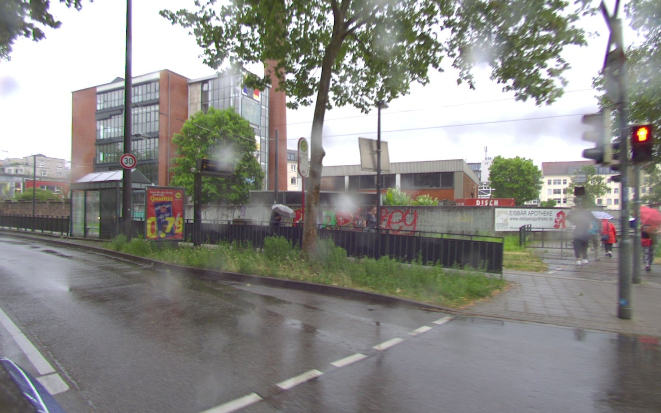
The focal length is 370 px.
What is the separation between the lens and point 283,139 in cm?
5100

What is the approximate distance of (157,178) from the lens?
43.6 meters

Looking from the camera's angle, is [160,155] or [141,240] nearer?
[141,240]

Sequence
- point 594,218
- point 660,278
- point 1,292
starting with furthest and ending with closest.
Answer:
1. point 594,218
2. point 660,278
3. point 1,292

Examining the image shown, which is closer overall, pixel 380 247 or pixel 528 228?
pixel 380 247

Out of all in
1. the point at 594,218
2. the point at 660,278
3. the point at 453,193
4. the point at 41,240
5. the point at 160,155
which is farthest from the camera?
the point at 160,155

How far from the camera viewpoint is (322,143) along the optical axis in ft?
30.3

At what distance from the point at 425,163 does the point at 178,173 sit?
1047 inches

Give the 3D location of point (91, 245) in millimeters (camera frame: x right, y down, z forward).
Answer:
(-10024, 1575, 15242)

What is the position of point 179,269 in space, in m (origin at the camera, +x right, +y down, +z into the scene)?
(-4.02, 1.63, 9.70)

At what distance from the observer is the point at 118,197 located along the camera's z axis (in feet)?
47.6

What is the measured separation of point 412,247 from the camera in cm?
960

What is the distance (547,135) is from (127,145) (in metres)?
46.7

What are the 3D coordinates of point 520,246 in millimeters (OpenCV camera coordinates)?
(8356, 1725, 16320)

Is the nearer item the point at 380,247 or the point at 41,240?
the point at 380,247

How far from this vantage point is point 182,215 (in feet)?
42.8

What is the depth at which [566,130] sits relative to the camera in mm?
15871

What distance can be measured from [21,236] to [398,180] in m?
23.7

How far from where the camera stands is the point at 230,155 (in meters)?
37.9

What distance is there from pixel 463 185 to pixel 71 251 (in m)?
22.1

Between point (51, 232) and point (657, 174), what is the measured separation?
65.2 meters

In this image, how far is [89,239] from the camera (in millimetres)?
16787

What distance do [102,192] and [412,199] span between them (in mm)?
16045
